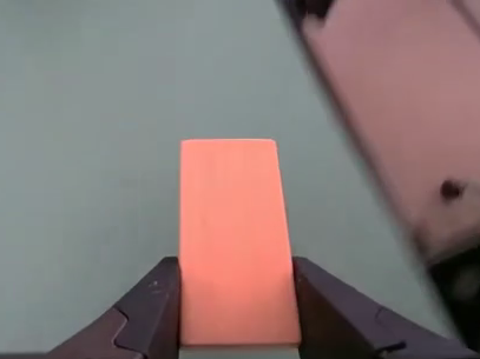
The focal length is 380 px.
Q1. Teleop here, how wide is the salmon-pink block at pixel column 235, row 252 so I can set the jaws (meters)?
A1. The salmon-pink block at pixel column 235, row 252: about 0.028 m.

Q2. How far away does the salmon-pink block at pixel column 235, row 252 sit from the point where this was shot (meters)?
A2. Roughly 0.098 m from the viewpoint.

